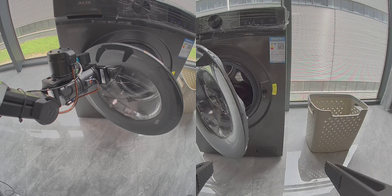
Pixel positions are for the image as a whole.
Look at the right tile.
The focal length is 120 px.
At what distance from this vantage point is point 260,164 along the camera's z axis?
681 mm

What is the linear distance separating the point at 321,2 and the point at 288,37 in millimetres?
578

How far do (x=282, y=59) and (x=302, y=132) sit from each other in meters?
0.72

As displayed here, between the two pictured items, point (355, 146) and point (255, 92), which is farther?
point (355, 146)

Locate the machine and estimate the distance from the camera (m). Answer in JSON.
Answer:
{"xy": [266, 77], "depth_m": 0.528}

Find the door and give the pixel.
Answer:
(214, 105)

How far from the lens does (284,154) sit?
78.7 cm

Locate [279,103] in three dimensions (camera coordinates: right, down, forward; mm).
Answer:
(-68, 27, 589)

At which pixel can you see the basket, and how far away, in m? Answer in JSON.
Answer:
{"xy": [335, 121], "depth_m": 0.721}

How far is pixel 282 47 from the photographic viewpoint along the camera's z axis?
1.605ft

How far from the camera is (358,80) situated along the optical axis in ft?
5.22

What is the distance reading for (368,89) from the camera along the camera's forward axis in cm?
169.0

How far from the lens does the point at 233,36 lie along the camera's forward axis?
1.397 ft

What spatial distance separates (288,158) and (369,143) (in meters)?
0.72

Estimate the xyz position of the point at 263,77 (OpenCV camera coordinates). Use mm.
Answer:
(-136, -93, 527)

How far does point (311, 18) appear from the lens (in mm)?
1158

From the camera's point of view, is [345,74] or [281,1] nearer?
[281,1]

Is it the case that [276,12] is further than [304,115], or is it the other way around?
[304,115]

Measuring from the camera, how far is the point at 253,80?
52.6cm

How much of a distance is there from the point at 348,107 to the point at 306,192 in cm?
68.2
